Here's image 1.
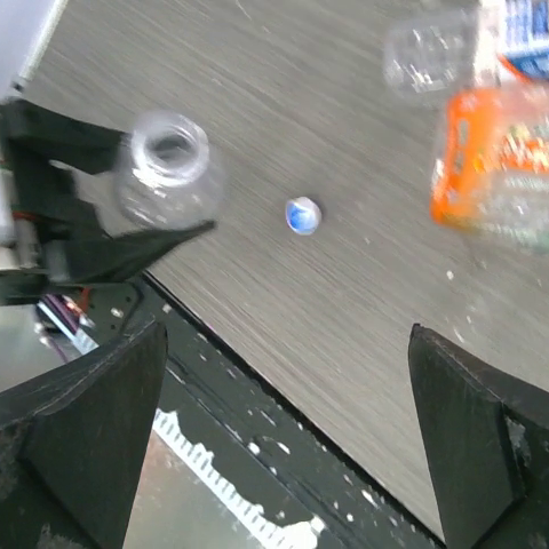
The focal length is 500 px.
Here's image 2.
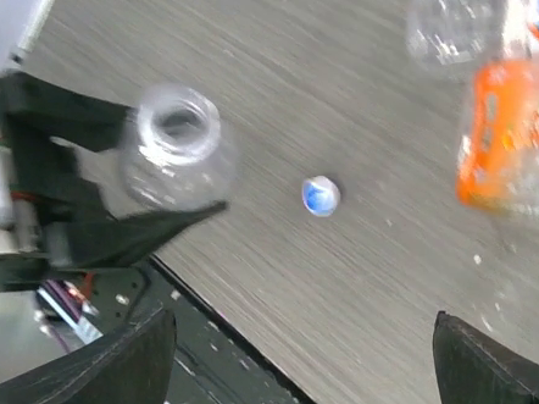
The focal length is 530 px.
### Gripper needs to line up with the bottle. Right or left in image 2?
right

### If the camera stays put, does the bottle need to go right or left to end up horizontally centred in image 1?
left

